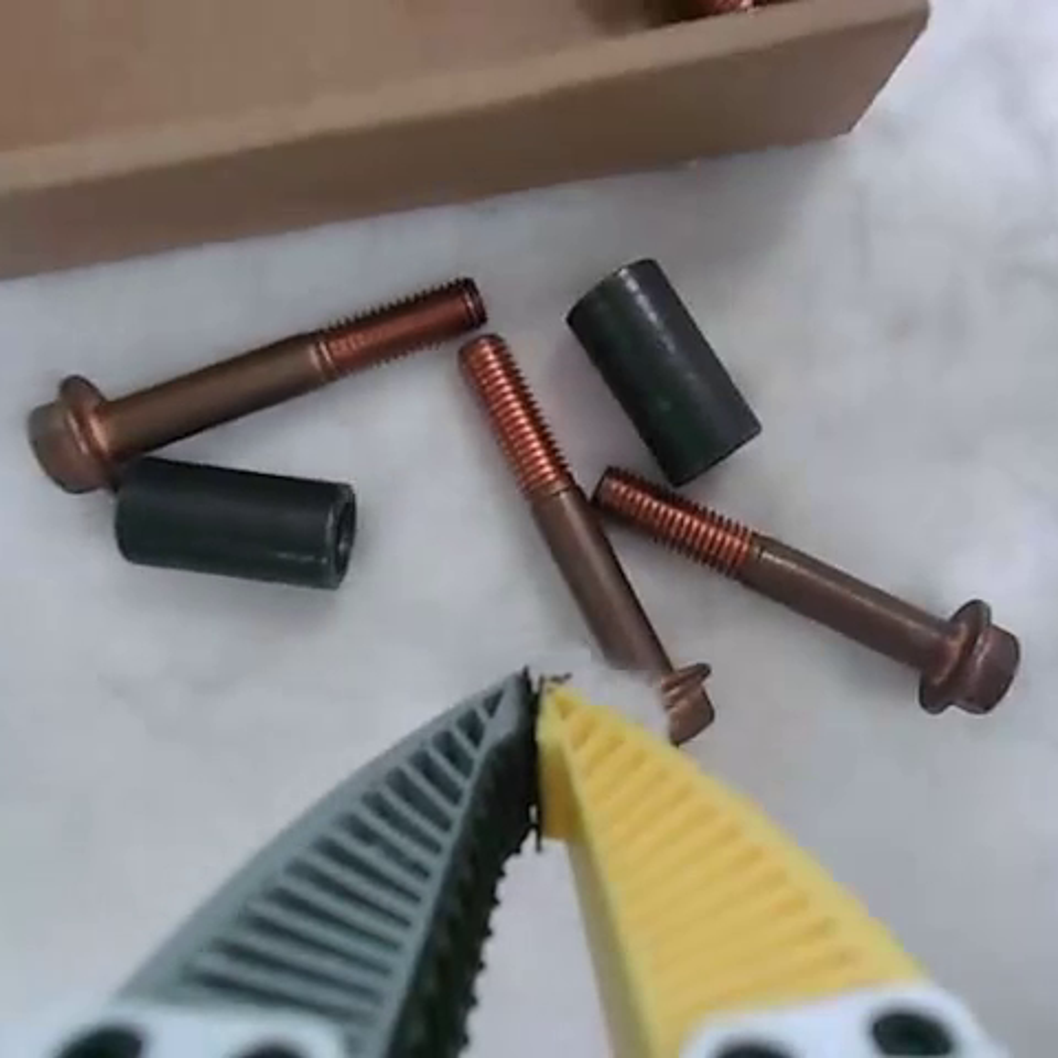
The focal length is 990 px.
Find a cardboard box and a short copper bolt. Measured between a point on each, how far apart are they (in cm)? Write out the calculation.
Cardboard box: pixel (177, 131), depth ≈ 13.7 cm
Short copper bolt: pixel (84, 435), depth ≈ 16.1 cm
Offset in the image plane ≈ 4.7 cm
Depth offset = 16.1 - 13.7 = 2.4 cm
Straight-line distance = √(offset in the image plane² + depth offset²) = √(4.7² + 2.4²) = 5.3 cm
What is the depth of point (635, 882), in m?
0.096
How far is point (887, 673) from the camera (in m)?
0.181
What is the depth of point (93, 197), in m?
0.146
